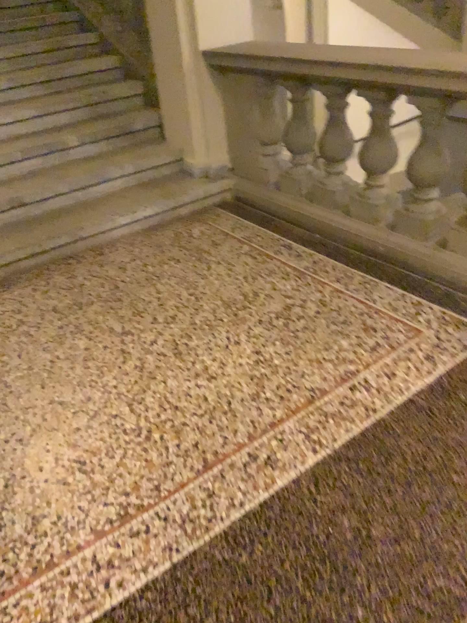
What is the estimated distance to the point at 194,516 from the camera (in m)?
1.41

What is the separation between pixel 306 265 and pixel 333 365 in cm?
77

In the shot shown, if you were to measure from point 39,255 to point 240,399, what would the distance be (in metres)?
1.52

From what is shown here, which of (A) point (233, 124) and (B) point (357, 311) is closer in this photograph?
(B) point (357, 311)

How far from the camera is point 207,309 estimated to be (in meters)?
2.28

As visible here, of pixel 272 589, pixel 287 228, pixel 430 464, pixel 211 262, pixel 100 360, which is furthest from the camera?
pixel 287 228

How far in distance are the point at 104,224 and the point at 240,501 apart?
1.90m

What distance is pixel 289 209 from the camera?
294cm

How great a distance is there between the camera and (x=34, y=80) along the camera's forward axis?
144 inches

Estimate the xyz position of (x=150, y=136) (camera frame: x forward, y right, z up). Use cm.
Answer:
(356, -56, 116)

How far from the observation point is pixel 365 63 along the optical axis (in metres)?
2.14

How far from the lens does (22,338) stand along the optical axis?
2.22 m

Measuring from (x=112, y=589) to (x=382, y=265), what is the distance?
1.77m

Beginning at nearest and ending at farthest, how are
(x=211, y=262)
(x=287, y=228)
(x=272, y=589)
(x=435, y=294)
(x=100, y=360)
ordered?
(x=272, y=589) → (x=100, y=360) → (x=435, y=294) → (x=211, y=262) → (x=287, y=228)

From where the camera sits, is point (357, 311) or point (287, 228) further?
point (287, 228)

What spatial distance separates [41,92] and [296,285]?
2.43 meters

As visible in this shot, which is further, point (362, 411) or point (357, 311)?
point (357, 311)

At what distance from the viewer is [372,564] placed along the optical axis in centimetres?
125

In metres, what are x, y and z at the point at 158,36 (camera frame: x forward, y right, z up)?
(3.11, -0.44, 1.61)

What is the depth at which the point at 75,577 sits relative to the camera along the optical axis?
1.29 m

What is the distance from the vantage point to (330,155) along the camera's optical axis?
2.58 m

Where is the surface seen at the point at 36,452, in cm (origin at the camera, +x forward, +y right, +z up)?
(165, -62, -47)

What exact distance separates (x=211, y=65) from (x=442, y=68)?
1447 mm
